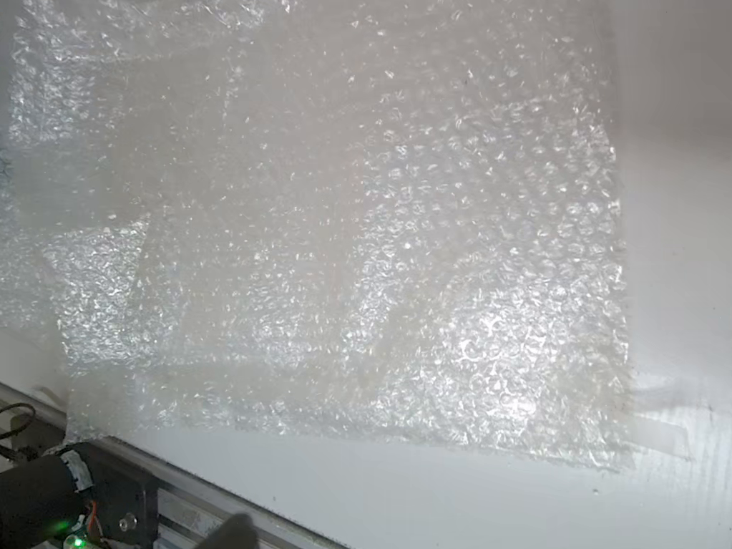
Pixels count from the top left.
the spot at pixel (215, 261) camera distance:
35.7 centimetres
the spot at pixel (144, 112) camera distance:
37.9 centimetres
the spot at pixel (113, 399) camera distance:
44.8 centimetres
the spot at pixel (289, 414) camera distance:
33.6 centimetres
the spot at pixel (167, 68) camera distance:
36.1 centimetres
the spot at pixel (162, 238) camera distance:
38.6 centimetres
